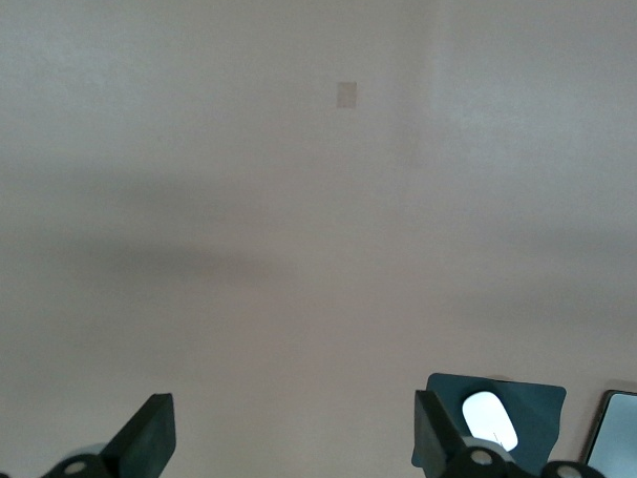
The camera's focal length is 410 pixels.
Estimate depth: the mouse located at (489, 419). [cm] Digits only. 56.4
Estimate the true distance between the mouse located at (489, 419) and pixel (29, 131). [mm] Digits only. 713
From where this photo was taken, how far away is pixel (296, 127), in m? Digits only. 0.499
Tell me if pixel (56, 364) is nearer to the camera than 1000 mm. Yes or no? Yes
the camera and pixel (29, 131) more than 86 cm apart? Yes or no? No
